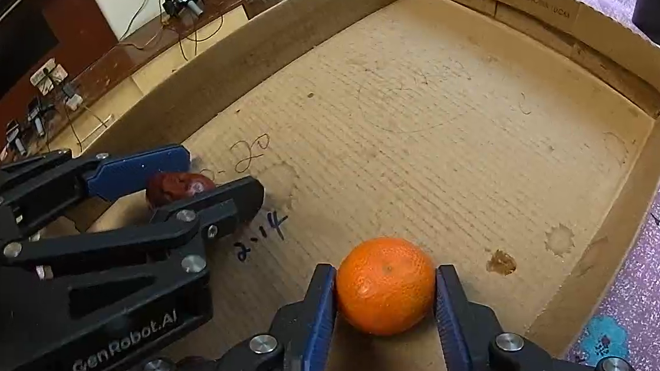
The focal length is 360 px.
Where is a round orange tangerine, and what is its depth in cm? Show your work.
Pixel: (386, 286)
Endpoints: (337, 286), (434, 286)
Size in pixels = 434 - 337 = 97 px
Physical size ≈ 3.0 cm
Depth = focal length × physical size / size in pixels = 360 × 3.0 / 97 = 11.1 cm
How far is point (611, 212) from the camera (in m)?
0.14
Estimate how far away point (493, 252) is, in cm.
13.6
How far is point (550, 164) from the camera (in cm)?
15.5
